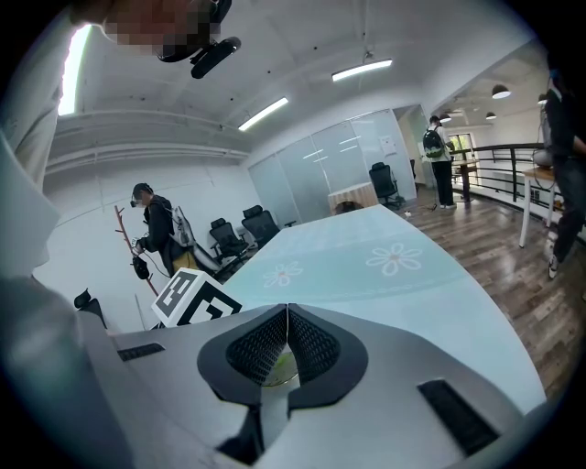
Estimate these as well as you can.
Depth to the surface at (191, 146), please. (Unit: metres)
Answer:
2.07 meters.
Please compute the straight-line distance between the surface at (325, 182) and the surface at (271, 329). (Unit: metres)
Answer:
3.75 meters.
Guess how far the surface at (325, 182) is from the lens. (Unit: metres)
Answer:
3.44 meters.
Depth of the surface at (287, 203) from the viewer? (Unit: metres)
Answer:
3.95 meters.
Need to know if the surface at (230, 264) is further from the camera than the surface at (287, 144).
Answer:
No.
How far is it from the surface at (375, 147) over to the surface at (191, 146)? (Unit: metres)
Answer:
4.09 meters.
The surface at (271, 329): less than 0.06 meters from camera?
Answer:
No.
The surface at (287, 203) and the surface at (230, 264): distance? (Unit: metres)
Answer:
2.24 meters.
